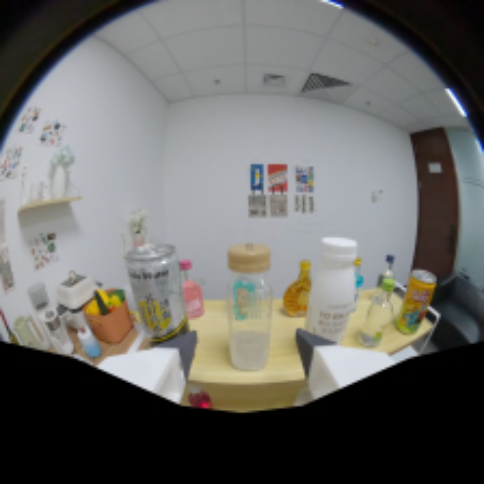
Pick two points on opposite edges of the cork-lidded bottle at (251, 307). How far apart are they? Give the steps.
Real size: about 3.8 cm
Endpoints: (231, 308), (272, 307)
Size in pixels = sqrt((272 - 231)^2 + (308 - 307)^2) = 41 px
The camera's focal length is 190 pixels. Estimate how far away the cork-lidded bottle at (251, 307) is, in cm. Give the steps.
Distance from the camera = focal length * real size / size in pixels = 190 * 3.8 / 41 = 17.6 cm
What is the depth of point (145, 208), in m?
1.558
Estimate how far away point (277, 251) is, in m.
2.058
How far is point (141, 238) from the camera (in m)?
1.299
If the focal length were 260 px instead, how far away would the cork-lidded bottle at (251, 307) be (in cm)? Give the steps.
Distance from the camera = focal length * real size / size in pixels = 260 * 3.8 / 41 = 24.1 cm
